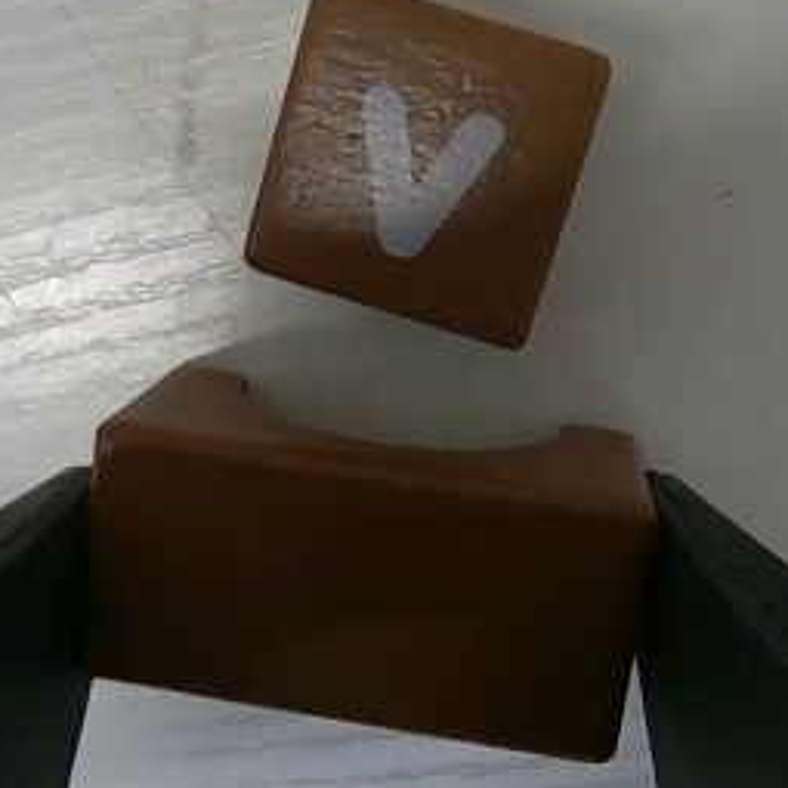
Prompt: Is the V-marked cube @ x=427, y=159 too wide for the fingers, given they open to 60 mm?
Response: no

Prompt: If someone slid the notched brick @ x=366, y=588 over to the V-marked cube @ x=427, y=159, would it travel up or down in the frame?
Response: up

